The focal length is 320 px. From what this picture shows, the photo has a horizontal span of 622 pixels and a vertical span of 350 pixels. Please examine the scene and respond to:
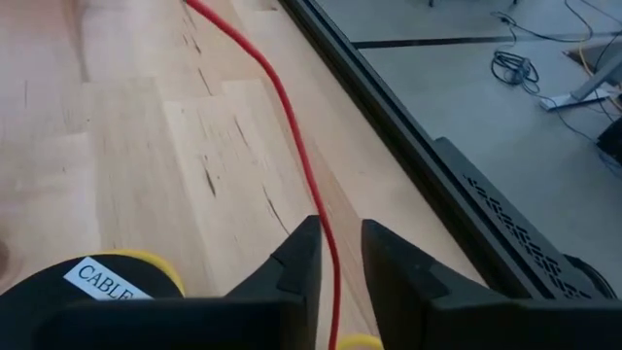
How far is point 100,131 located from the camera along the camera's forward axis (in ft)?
0.604

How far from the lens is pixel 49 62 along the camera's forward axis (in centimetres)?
20.8

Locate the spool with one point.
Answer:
(92,282)

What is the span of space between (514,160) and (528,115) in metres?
0.469

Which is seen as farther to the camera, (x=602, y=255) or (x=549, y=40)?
(x=549, y=40)

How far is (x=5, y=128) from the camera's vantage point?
172mm

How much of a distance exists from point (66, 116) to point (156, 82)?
5.9 cm

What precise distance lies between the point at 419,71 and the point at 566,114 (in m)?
0.943

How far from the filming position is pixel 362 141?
229 mm

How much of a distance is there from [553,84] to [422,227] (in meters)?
2.526

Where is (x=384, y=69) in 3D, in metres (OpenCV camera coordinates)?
(0.396, -0.591, 1.732)

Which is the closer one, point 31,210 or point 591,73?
point 31,210

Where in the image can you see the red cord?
(298, 146)

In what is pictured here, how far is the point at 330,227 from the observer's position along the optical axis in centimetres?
18.0

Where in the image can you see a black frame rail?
(408,146)

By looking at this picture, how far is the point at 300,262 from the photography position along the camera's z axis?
0.071 metres

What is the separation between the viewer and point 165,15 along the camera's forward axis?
0.888 ft

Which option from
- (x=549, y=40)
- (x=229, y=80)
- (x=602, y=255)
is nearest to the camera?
(x=229, y=80)

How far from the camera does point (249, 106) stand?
0.225 meters

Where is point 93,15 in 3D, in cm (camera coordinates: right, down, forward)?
(-17.5, -12.9, 24.9)
